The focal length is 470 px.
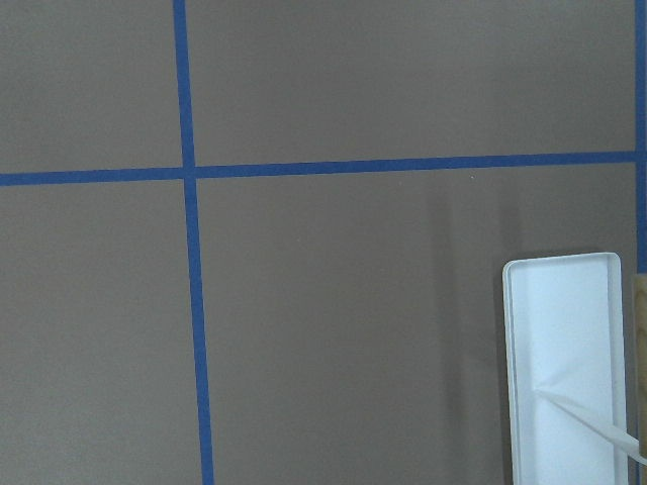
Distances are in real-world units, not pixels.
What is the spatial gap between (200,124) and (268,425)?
266 mm

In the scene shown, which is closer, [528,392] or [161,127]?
[161,127]

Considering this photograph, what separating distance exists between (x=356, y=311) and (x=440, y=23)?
10.20 inches

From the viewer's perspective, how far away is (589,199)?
16.63 inches

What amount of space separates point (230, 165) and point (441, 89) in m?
0.19

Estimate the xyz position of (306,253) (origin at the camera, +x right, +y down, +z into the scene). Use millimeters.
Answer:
(-15, 7, 407)

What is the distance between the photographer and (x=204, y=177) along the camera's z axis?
1.302 ft

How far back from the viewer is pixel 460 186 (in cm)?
41.3

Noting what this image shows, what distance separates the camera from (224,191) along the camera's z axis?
0.40 m

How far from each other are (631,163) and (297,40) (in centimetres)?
31.7

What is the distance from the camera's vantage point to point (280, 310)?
1.338 feet

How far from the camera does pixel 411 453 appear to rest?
42.4 centimetres

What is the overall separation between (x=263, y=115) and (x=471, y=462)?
14.20 inches

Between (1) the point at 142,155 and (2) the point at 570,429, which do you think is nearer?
(1) the point at 142,155

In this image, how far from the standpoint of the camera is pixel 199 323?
404mm

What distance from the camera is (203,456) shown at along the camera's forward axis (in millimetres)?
410

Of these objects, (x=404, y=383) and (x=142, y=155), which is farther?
(x=404, y=383)

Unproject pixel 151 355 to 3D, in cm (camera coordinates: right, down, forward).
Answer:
(-14.8, 9.4, 40.2)

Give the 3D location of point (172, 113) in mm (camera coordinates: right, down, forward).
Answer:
(-126, -110, 392)

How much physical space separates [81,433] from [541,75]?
50.6 centimetres

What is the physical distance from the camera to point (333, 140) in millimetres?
403
